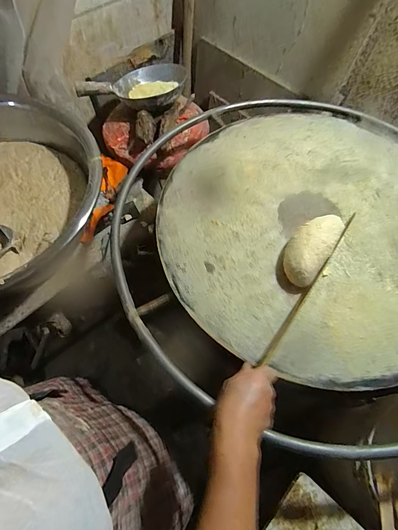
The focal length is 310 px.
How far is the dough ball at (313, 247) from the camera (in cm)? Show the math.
Opposite edges: (333, 214), (289, 282)
Actual size ≈ 14.8 cm
Size in the image = √((333 − 289)² + (282 − 214)²) = 81 px
Depth = focal length × actual size / size in the image = 310 × 14.8 / 81 = 56.6 cm
